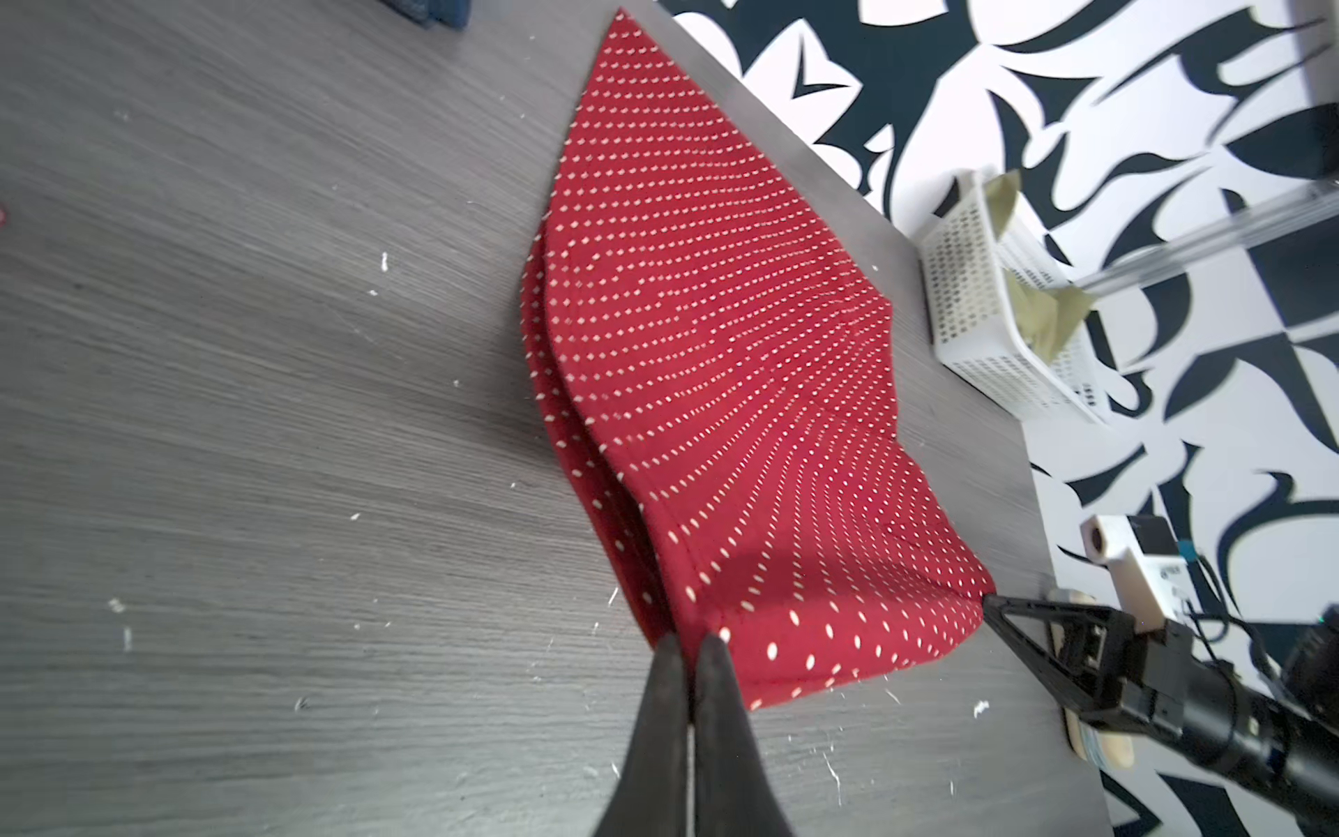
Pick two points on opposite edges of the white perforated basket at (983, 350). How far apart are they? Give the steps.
Real size ≈ 31.5 cm
Edges: (959, 201), (1038, 417)
Apparent size = √((1038 − 959)² + (417 − 201)²) = 230 px
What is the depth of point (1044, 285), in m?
0.784
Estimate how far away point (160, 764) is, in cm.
15.5
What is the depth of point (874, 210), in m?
0.642
